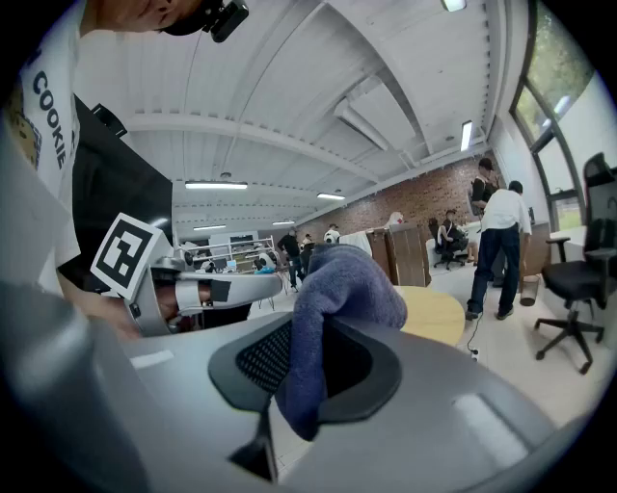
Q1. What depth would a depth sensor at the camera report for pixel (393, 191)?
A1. 3.93 metres

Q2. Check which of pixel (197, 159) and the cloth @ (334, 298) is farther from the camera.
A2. pixel (197, 159)

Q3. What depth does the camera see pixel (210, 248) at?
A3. 4.75 metres

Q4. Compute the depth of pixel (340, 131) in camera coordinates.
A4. 2.12 metres

